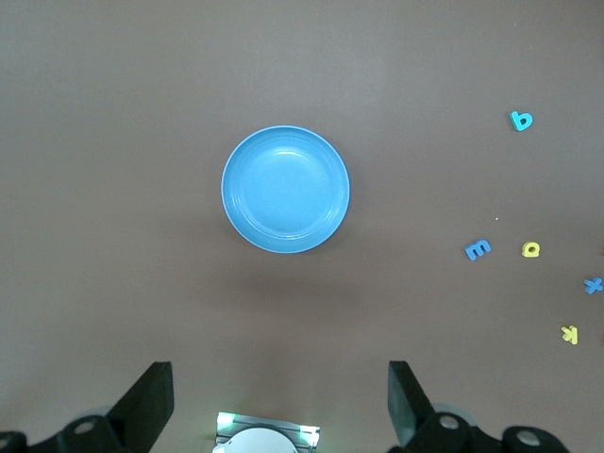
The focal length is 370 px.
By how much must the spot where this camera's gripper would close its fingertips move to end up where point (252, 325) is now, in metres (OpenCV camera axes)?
(-0.082, 0.104, 0.478)

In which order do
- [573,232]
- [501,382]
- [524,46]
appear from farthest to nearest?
[501,382]
[573,232]
[524,46]

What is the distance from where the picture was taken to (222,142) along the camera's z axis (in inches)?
22.46

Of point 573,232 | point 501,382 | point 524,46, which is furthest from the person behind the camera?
point 501,382

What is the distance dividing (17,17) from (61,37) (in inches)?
2.54

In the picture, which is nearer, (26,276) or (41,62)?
(41,62)

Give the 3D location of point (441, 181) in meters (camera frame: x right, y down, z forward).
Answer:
(0.216, -0.078, 0.579)

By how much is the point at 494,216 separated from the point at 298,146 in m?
0.336

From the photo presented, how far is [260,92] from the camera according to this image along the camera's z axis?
0.552m

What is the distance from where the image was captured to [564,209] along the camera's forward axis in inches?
23.06

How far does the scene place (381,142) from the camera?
0.566m

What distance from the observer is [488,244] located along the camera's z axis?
598 millimetres

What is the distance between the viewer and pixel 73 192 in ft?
1.947

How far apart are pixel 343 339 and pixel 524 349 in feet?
1.055

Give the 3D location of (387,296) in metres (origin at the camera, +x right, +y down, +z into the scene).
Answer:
(0.141, 0.113, 0.625)

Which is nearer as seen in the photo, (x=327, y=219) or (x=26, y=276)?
(x=327, y=219)

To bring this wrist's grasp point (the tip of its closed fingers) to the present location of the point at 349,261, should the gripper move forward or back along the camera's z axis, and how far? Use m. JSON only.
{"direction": "forward", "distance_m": 0.448}

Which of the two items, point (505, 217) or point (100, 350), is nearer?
point (505, 217)

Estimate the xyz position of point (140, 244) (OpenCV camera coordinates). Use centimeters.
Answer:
(-27.7, 2.4, 61.2)

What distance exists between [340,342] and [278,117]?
1.293 ft

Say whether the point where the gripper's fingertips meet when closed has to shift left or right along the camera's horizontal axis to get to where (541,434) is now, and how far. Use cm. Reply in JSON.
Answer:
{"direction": "right", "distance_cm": 7.2}

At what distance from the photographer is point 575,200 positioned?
1.908 feet

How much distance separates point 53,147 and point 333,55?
0.462m

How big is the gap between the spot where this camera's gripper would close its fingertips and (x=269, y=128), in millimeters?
431

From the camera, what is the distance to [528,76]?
0.539m

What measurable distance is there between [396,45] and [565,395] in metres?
0.682

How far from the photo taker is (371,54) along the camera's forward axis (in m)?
0.536
